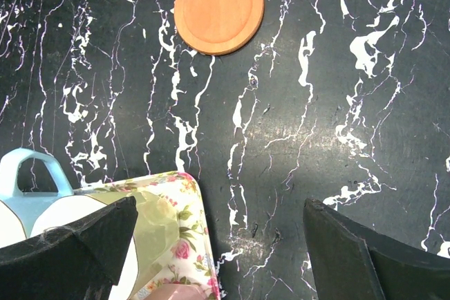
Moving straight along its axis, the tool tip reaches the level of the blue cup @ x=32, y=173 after thirteen centimetres.
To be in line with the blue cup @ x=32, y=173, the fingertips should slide twenty-two centimetres to the left.
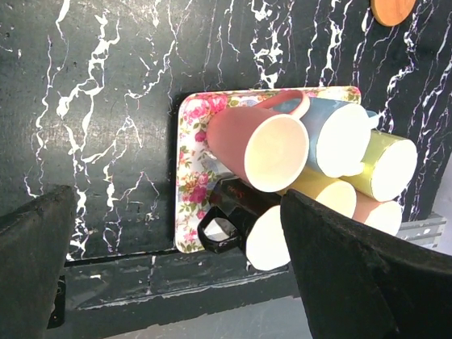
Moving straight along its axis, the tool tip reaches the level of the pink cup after fourteen centimetres.
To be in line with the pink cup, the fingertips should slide eight centimetres to the right.
